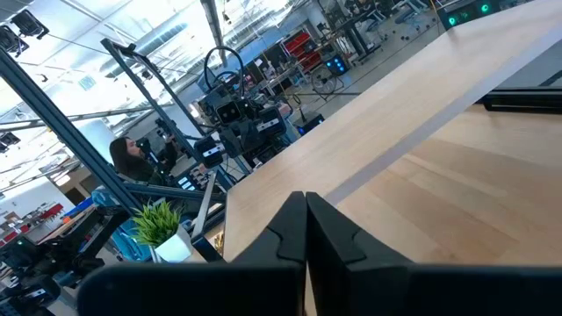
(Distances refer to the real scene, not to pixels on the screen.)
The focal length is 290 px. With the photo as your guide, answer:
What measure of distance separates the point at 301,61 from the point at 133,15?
2.45 metres

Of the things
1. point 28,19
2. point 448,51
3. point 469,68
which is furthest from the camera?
point 28,19

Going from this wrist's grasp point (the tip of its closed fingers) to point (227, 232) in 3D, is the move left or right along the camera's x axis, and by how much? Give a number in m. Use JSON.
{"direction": "left", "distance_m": 0.062}

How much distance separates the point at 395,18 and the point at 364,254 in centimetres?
553.1

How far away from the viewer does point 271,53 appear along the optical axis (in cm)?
452.7

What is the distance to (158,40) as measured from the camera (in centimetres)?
402.9

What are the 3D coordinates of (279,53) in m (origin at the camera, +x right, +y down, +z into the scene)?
(-0.004, -1.644, 4.544)

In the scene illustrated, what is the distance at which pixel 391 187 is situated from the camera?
17.42 inches

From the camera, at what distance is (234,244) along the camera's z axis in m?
0.24

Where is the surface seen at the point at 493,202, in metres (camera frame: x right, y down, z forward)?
(0.230, 0.050, 0.304)

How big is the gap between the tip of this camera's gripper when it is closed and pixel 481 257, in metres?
0.24

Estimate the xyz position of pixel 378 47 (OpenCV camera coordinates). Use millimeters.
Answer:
(1659, -1816, 4759)

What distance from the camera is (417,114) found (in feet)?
0.79

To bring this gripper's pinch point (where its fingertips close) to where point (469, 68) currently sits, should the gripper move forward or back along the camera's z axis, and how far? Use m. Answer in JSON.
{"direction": "forward", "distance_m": 0.146}

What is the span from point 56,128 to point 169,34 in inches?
152.65

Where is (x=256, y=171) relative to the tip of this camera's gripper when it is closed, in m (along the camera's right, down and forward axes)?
(-0.043, 0.003, 0.293)

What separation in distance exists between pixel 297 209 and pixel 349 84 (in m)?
5.00

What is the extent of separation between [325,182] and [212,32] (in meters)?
4.49

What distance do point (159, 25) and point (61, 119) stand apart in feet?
12.71

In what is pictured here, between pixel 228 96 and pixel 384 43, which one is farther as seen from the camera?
pixel 384 43

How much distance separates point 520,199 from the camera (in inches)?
11.28

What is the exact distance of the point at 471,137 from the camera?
0.42 meters

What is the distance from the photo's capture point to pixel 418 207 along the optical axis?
368 millimetres

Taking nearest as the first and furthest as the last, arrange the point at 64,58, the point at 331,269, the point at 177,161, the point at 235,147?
the point at 331,269, the point at 235,147, the point at 177,161, the point at 64,58

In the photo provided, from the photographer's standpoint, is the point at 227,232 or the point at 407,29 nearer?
the point at 227,232

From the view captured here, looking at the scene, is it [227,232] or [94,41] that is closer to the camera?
[227,232]

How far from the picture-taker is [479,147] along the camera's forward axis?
39.1cm
